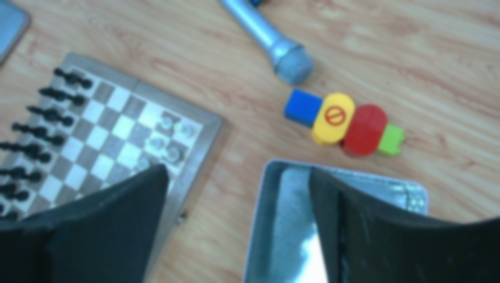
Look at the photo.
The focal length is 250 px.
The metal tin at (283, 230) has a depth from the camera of 31.6 cm.
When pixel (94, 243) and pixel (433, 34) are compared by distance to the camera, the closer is pixel (94, 243).
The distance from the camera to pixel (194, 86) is 37.7 cm.
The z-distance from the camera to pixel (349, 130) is 29.8 cm.
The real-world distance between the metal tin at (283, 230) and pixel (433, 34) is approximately 32.6 cm.
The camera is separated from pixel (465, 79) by 31.6 cm.
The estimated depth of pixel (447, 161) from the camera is 30.2 cm.
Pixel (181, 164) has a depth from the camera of 33.1 cm.
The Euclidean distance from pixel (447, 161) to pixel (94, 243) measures 36.6 cm.
